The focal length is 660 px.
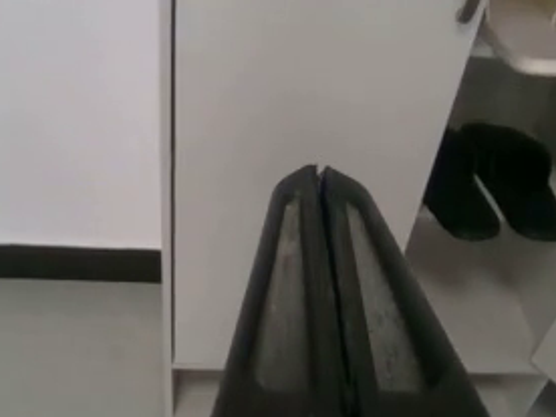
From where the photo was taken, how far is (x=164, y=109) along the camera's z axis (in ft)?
1.550

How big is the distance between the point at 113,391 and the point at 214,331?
24.1cm

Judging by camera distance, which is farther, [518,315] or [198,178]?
[518,315]

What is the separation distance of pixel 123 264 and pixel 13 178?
0.191 meters

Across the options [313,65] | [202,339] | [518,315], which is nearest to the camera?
[313,65]

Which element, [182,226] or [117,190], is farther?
[117,190]

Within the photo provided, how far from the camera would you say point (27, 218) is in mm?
868

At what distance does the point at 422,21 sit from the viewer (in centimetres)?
45.7

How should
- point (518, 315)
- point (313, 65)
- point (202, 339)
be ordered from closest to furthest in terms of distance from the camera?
1. point (313, 65)
2. point (202, 339)
3. point (518, 315)

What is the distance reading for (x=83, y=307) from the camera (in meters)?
0.901

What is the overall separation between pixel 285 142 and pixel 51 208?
0.463 metres

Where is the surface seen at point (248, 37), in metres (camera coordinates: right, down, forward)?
(-0.020, -0.116, 0.448)

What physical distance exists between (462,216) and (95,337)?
50.3 cm

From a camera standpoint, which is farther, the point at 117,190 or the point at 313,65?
the point at 117,190

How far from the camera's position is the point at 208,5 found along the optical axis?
1.408 feet

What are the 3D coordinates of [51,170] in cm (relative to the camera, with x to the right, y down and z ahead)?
(-28.3, -4.8, 82.1)

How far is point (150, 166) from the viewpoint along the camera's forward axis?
0.820 m

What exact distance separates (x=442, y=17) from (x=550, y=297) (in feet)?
1.432

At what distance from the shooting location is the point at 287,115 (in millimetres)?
496

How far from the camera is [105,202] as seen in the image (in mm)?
860

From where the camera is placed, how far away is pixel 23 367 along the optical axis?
0.830 m

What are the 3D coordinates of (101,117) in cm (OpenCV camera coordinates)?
(-20.8, -10.7, 77.8)

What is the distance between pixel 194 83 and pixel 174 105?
0.022 m
